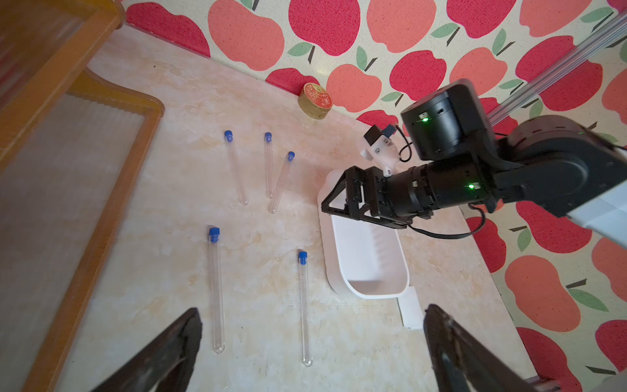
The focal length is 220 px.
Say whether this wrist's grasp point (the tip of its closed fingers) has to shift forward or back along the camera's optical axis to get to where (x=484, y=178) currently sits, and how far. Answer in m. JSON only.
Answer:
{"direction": "forward", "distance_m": 0.104}

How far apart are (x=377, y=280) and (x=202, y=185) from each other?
1.276 ft

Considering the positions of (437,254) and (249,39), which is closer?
(249,39)

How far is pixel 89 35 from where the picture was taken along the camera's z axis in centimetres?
24.6

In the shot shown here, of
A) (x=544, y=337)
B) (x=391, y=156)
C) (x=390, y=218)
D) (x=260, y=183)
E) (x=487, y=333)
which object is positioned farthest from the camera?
(x=544, y=337)

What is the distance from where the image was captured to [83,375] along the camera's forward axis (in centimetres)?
23.0

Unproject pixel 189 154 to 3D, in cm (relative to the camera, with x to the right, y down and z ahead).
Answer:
(-22.1, -6.6, 40.5)

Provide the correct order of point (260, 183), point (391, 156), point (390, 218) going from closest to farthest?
point (390, 218) → point (391, 156) → point (260, 183)

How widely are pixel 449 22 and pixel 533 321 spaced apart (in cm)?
82.0

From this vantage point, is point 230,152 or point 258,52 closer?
point 230,152

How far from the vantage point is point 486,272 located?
2.208ft

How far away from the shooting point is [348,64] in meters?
0.628

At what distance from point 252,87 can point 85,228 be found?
17.63 inches

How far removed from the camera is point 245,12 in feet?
1.690

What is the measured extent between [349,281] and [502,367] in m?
0.384

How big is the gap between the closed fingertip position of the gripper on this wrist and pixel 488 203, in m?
0.197

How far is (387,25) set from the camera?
56.5 cm

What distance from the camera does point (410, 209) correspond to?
0.247 m

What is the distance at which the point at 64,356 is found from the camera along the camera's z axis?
219mm

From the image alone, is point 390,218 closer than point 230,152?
Yes

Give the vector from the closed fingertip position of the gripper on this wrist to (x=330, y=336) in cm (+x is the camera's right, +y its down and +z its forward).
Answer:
(3.5, 17.4, 26.8)

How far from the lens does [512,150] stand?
19.4 cm

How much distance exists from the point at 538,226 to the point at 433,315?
0.858 metres

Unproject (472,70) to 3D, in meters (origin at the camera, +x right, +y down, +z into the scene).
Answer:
(0.504, -0.351, 0.676)

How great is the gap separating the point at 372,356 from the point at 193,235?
1.172ft

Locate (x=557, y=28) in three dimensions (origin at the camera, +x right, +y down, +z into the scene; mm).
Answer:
(684, -420, 602)

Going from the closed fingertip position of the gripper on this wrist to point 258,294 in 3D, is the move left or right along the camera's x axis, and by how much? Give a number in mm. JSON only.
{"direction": "left", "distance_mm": 81}
